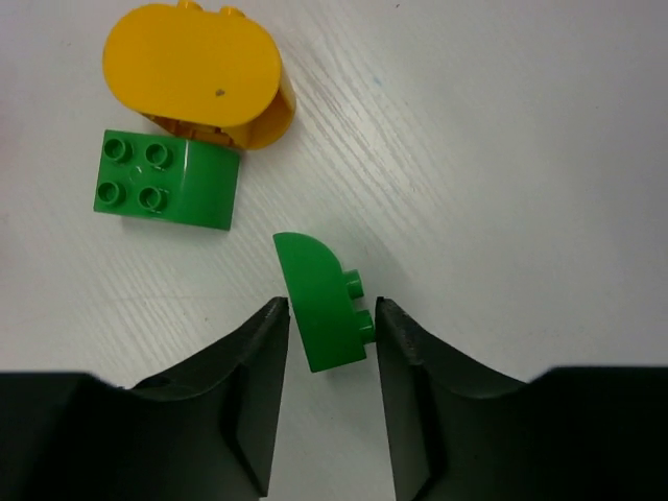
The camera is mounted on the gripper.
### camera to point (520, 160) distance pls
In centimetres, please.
16 cm.

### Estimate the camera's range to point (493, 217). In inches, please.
6 in.

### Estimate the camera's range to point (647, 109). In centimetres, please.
16 cm.

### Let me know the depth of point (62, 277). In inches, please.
7 in.

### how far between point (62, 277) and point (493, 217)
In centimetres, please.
18 cm.

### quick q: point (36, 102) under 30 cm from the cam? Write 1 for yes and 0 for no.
1

